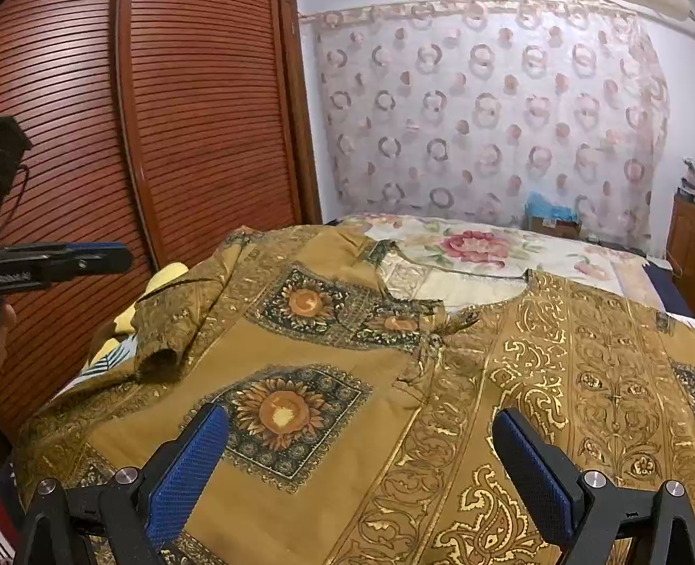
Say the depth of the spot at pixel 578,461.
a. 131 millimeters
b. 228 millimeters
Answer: a.
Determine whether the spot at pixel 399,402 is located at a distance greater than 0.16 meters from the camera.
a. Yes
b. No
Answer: a.
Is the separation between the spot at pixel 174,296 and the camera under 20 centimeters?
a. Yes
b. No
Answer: b.
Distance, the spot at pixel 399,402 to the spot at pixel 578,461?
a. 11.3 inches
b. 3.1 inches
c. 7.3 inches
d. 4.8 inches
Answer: d.
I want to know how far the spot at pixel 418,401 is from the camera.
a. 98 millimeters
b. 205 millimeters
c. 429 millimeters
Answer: b.
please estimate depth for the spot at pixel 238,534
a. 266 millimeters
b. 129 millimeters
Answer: b.
